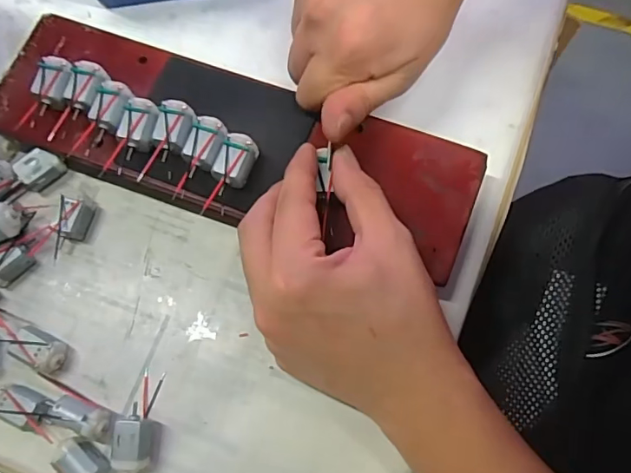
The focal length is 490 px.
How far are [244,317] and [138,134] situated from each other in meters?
0.117

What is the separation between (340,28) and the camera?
25.0 cm

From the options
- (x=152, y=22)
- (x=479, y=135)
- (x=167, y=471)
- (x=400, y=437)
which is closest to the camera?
(x=400, y=437)

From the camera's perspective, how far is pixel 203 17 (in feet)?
1.179

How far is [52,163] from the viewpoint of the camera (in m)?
0.308

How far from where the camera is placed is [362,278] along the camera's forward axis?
0.213m

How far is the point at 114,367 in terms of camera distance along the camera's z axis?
0.908 feet

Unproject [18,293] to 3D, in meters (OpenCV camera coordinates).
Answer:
(-0.177, 0.035, 0.293)

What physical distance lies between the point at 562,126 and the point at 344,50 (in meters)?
1.215

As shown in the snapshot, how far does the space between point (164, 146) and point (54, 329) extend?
0.410ft

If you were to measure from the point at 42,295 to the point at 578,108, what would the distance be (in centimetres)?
133.4

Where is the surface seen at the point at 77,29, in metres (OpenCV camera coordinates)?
(-0.149, -0.128, 0.328)

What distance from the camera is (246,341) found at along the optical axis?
0.917 ft

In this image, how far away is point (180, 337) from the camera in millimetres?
281

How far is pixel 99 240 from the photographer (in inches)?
11.99

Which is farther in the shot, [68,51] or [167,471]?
[68,51]

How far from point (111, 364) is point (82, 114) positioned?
14.8cm

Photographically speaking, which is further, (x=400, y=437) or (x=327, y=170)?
(x=327, y=170)

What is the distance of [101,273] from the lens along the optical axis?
0.296 m

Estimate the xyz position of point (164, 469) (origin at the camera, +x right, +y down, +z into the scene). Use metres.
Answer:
(-0.082, 0.126, 0.255)

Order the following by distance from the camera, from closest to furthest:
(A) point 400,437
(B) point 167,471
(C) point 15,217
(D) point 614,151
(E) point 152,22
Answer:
(A) point 400,437
(B) point 167,471
(C) point 15,217
(E) point 152,22
(D) point 614,151

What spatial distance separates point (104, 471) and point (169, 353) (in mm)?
70

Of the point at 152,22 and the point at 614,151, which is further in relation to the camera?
the point at 614,151
